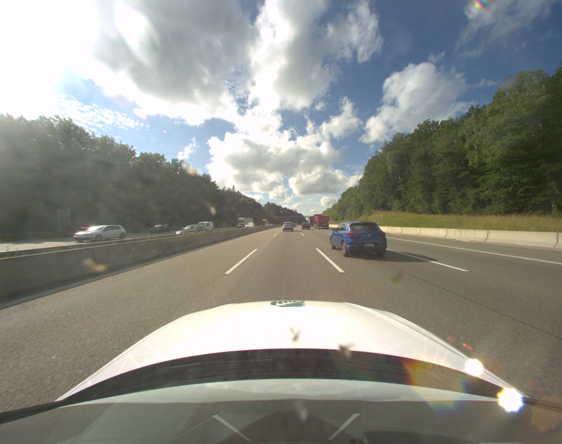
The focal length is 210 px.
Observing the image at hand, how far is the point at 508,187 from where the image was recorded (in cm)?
2493

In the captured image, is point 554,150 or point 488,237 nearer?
point 488,237

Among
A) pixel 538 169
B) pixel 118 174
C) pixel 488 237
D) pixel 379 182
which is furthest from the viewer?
pixel 379 182

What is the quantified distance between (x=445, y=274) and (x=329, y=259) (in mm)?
3786

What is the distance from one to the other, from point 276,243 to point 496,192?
30851 mm

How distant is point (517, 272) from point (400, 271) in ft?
10.4

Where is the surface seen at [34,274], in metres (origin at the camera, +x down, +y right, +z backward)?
(1.29, -6.15, -5.17)

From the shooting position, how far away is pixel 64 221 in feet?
87.8

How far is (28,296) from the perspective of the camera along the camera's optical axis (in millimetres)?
4541

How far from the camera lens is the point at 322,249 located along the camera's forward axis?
11656mm

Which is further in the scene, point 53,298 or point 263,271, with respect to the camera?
point 263,271

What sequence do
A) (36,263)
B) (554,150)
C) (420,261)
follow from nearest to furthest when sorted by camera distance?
(36,263), (420,261), (554,150)

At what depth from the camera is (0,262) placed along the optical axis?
4621 millimetres

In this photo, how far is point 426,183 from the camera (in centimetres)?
4471

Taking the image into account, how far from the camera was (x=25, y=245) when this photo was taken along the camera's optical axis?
1636 centimetres

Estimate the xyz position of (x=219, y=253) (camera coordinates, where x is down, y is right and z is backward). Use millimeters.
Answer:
(1647, -3380, -10792)

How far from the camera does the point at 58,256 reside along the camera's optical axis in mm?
5766

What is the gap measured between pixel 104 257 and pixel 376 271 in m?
8.97

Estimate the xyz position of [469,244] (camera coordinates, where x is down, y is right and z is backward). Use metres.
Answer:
(1.44, 11.22, -12.77)

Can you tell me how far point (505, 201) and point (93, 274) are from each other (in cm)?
4370

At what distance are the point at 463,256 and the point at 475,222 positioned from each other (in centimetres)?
1604

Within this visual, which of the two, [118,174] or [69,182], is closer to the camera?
[69,182]

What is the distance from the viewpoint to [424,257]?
8641 mm
